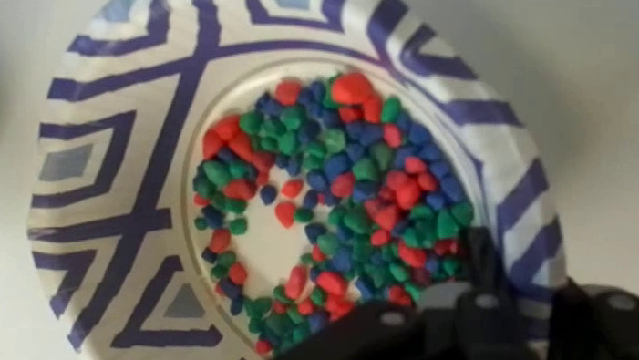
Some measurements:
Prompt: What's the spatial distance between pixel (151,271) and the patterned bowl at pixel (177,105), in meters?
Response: 0.054 meters.

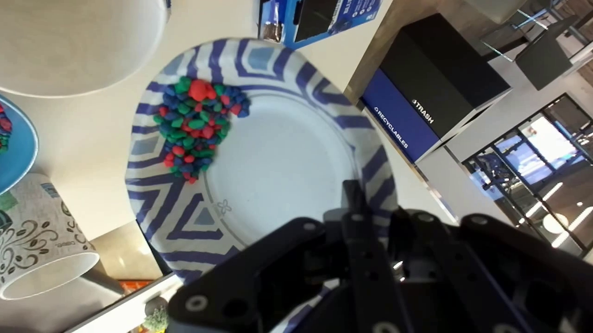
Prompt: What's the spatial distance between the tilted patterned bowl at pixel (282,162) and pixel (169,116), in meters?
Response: 0.071 meters.

